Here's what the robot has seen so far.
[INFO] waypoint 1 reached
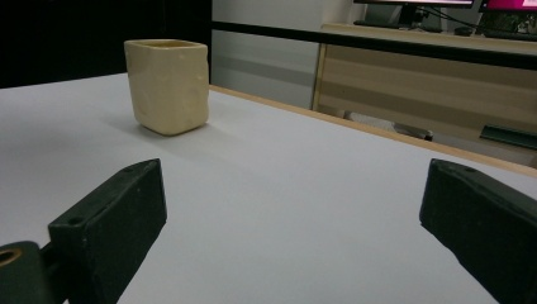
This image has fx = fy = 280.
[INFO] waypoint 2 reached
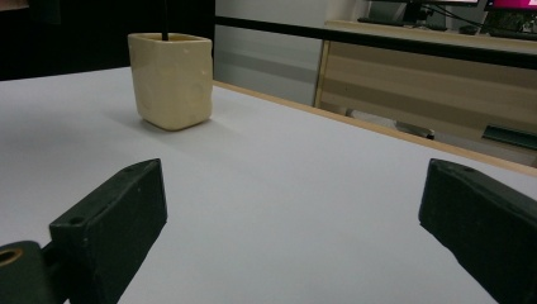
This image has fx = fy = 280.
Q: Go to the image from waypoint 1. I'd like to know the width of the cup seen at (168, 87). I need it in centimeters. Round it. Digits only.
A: 10
